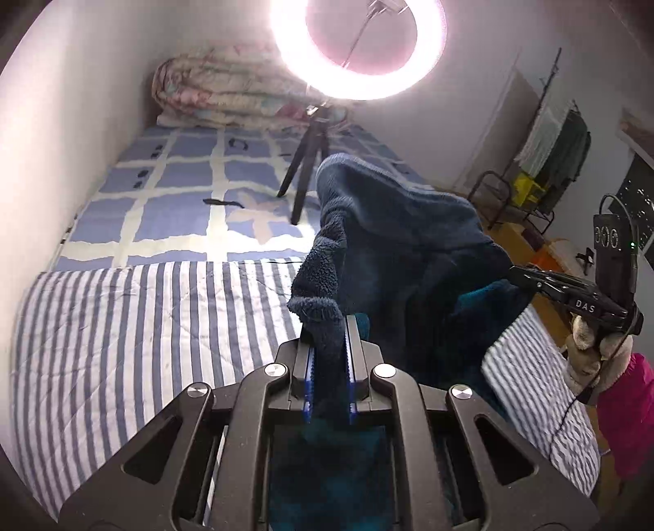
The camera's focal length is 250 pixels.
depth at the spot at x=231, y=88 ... 62.5 centimetres.
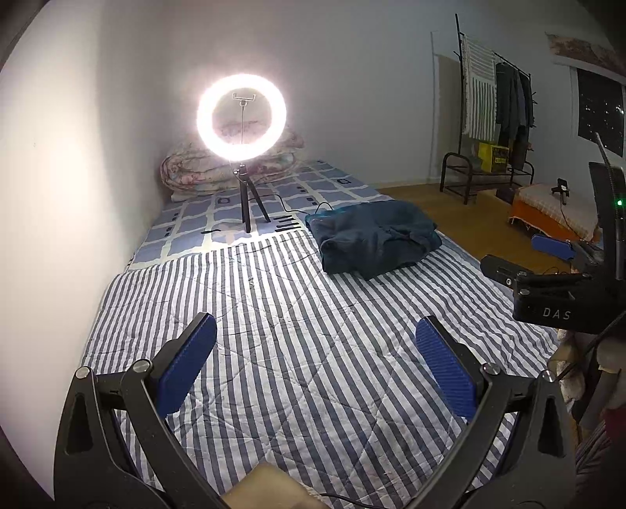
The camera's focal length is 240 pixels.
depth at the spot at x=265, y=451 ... 21.9 centimetres.
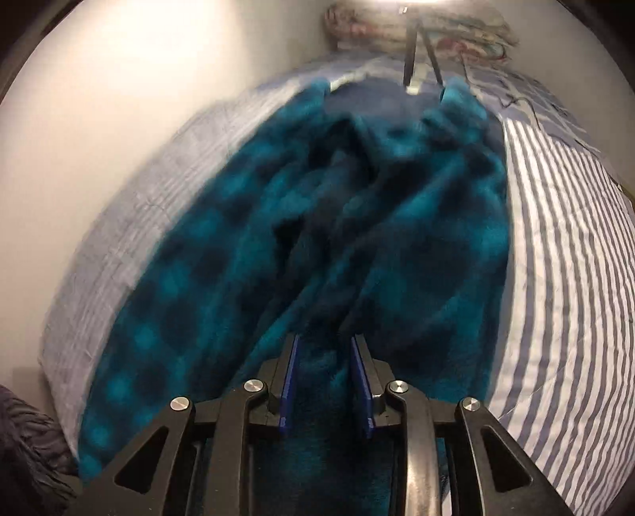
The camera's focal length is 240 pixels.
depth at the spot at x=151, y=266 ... 18.3 centimetres.
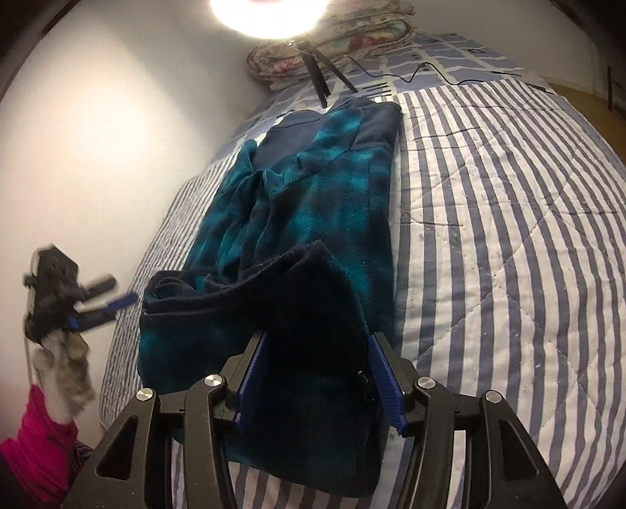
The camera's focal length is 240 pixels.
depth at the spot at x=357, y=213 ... 19.6 centimetres.
